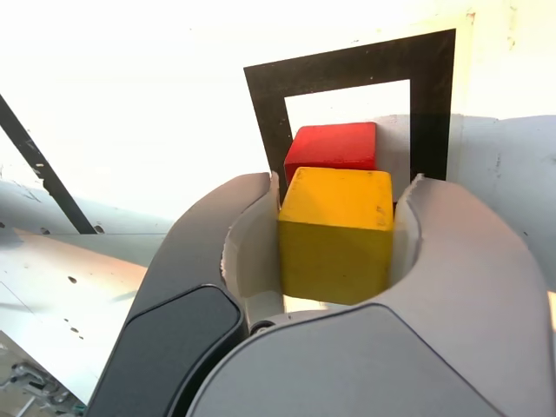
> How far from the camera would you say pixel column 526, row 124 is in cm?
roughly 15.5 centimeters
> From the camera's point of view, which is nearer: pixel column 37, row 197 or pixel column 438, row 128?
pixel column 438, row 128
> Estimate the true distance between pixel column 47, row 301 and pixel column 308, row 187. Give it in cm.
roughly 40.2 centimeters
